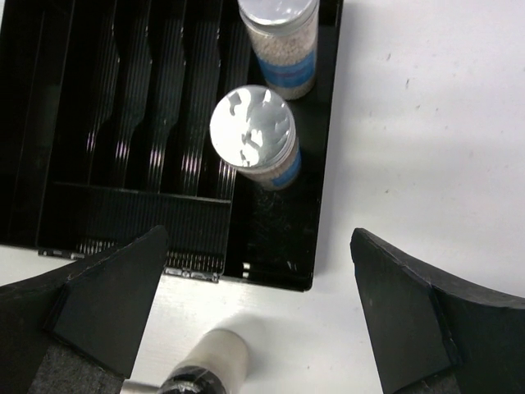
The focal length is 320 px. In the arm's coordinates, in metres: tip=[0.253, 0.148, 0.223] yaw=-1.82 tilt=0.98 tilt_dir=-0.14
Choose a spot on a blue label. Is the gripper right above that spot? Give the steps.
Blue label: at (292, 75)
Going straight down, the gripper lands at: (297, 230)
Error right in the image ≈ 0.003 m
Error up in the image ≈ 0.143 m
Image right, in the arm's axes = (cos(yaw), sin(yaw)) = (cos(-1.82), sin(-1.82)) = (-0.247, -0.969)
Image up, in the arm's axes = (-sin(yaw), cos(yaw)) = (0.969, -0.247)
Move = error right × image right + error up × image up = 0.003 × (-0.247, -0.969) + 0.143 × (0.969, -0.247) = (0.138, -0.038) m
Goal = tip + move = (0.253, 0.148) + (0.138, -0.038) = (0.391, 0.110) m
Distance to move = √(0.138² + (-0.038)²) = 0.143 m
Lined up (within 0.02 m)? 0.143 ≥ 0.02, so no
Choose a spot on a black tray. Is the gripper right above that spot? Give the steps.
Black tray: at (113, 84)
Going straight down, the gripper lands at: (297, 230)
Error right in the image ≈ -0.217 m
Error up in the image ≈ 0.173 m
Image right, in the arm's axes = (cos(yaw), sin(yaw)) = (cos(-1.82), sin(-1.82)) = (-0.247, -0.969)
Image up, in the arm's axes = (-sin(yaw), cos(yaw)) = (0.969, -0.247)
Move = error right × image right + error up × image up = -0.217 × (-0.247, -0.969) + 0.173 × (0.969, -0.247) = (0.221, 0.168) m
Goal = tip + move = (0.253, 0.148) + (0.221, 0.168) = (0.474, 0.316) m
Distance to move = √(0.221² + 0.168²) = 0.278 m
Lined up (within 0.02 m)? 0.278 ≥ 0.02, so no
